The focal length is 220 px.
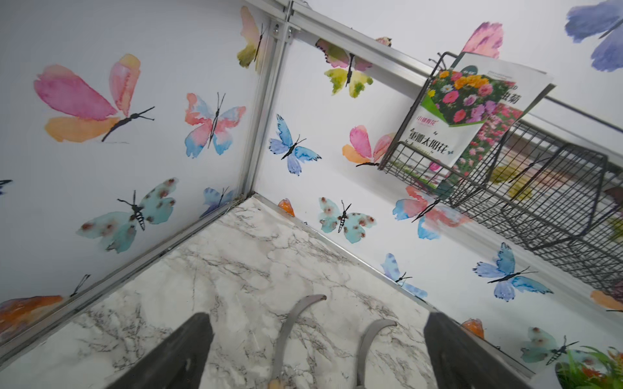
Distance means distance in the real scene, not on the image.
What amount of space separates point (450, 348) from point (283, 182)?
53.0 centimetres

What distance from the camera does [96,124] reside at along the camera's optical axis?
10.72 inches

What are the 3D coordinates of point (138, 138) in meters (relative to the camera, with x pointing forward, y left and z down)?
(0.325, 0.262, -0.084)

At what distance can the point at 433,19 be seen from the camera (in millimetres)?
351

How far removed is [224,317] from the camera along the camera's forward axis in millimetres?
341

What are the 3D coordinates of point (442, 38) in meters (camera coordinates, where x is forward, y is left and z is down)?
(0.354, -0.207, -0.243)

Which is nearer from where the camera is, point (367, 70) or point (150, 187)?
point (150, 187)

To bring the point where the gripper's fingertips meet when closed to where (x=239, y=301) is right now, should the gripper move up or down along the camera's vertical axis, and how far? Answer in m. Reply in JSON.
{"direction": "down", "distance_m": 0.113}

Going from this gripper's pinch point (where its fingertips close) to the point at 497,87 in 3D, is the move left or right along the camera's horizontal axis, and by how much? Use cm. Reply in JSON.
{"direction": "right", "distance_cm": 22.8}

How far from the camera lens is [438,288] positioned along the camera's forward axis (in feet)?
1.748

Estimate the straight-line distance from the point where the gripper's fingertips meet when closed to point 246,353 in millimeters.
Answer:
290

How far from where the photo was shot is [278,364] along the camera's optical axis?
0.318 metres

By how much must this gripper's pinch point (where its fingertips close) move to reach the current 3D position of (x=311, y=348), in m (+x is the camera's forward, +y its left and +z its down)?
(0.258, 0.004, 0.177)

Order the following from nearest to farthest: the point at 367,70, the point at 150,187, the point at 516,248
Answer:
the point at 150,187 < the point at 367,70 < the point at 516,248

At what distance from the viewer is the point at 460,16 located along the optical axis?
0.338 metres

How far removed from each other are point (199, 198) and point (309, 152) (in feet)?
0.894

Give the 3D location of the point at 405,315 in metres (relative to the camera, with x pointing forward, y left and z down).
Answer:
(0.469, -0.194, 0.236)

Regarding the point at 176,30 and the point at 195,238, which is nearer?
the point at 176,30

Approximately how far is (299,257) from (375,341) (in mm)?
209

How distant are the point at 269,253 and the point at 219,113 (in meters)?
0.287

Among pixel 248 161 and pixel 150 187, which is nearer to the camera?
pixel 150 187

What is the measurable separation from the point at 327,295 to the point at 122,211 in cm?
38.4

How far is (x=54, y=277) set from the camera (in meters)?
0.303

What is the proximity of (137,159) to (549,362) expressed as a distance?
0.913 m

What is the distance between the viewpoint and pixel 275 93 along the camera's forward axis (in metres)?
0.499

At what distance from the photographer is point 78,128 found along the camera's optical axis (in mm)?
258

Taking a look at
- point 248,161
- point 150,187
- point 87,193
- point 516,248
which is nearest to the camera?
point 87,193
